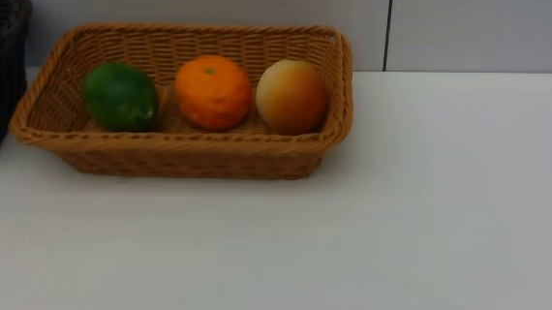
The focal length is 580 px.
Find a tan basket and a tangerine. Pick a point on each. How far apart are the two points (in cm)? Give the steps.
Tan basket: pixel (50, 120), depth ~ 55.2 cm
Tangerine: pixel (214, 88), depth ~ 55.8 cm
Difference across the image ~ 15.5 cm
Depth difference = 55.8 - 55.2 = 0.6 cm
Distance = sqrt(difference across the image**2 + depth difference**2) = sqrt(15.5**2 + 0.6**2) = 15.5 cm
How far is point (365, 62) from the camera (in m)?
0.683
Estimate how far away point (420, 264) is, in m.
0.485
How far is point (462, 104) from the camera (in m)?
0.644
